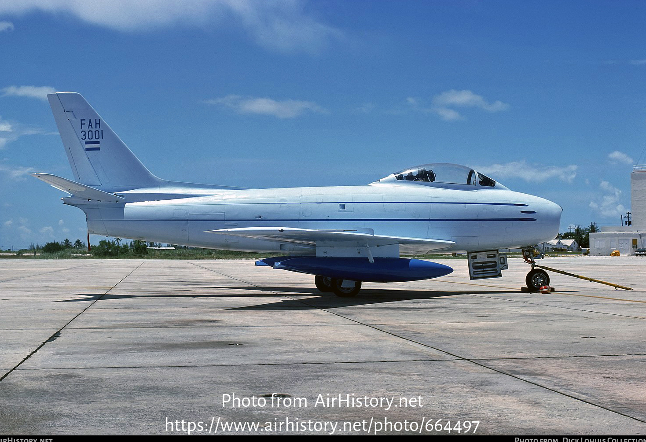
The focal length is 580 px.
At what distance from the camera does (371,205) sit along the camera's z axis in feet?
53.2

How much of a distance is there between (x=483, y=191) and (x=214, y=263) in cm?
4091

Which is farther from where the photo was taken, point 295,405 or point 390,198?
point 390,198

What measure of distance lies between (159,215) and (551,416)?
13.4 m

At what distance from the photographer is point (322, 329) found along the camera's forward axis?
9539 millimetres

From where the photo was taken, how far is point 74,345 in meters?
7.99

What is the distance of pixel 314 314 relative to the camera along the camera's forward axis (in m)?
11.7

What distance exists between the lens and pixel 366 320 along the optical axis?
1077 cm

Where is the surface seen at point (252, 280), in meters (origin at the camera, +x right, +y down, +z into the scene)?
(-3.00, 2.54, 24.82)

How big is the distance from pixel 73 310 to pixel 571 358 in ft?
33.1

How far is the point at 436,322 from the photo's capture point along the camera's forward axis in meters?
10.5

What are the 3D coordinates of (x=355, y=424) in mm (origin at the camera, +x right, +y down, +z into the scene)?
(243, 1530, 4391)

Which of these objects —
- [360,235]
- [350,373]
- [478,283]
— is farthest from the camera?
[478,283]

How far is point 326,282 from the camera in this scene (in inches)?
676

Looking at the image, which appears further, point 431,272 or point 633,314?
point 431,272

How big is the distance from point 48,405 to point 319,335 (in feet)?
15.2

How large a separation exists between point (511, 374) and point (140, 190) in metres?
13.1

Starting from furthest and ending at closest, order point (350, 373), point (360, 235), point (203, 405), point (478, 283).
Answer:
point (478, 283)
point (360, 235)
point (350, 373)
point (203, 405)

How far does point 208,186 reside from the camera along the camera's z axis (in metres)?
17.3

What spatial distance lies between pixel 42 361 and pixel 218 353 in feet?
6.63

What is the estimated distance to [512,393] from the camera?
527 cm

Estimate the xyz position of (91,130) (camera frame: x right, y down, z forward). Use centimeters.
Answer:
(-659, -256, 1663)

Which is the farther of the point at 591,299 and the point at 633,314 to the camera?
the point at 591,299
